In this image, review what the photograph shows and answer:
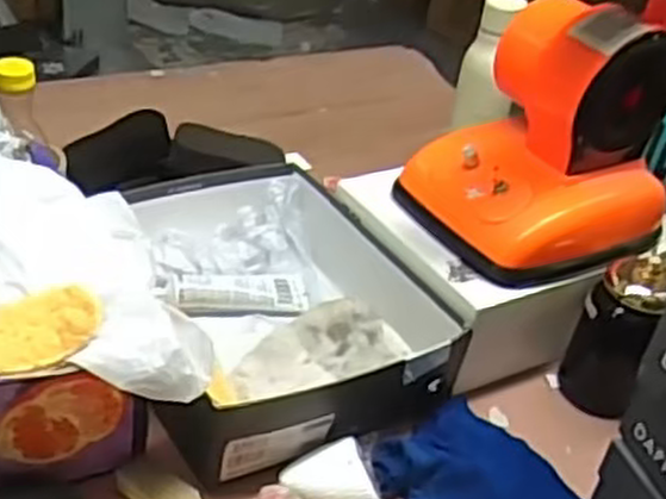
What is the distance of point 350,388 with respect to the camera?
0.780 m

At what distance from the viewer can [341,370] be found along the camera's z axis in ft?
2.785

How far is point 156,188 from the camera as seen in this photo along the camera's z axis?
0.980 metres

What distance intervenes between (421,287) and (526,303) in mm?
97

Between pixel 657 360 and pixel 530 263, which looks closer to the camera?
pixel 657 360

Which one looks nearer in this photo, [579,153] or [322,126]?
[579,153]

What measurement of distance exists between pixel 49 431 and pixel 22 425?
0.025 meters

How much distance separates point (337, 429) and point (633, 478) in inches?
9.11

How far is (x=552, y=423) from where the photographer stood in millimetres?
892

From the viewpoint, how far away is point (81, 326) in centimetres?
65.4

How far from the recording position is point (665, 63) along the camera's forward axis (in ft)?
2.819

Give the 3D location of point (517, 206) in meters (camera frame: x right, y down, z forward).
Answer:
(0.163, -0.037, 0.854)

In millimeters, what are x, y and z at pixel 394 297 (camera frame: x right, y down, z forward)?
(61, 48, 934)

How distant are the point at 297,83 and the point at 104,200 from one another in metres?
0.610

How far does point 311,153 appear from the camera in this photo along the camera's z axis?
1.221 m

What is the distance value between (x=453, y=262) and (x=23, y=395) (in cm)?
41.0

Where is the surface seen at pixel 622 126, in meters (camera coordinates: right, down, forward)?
(0.258, -0.109, 0.878)

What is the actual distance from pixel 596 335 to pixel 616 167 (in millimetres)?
157

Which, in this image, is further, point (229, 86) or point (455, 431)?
point (229, 86)

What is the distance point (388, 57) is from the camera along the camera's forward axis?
4.452 ft

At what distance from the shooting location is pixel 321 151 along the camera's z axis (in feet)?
4.001

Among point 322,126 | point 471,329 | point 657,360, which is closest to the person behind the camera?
point 657,360

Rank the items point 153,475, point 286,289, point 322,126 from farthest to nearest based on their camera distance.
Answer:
point 322,126 > point 286,289 > point 153,475
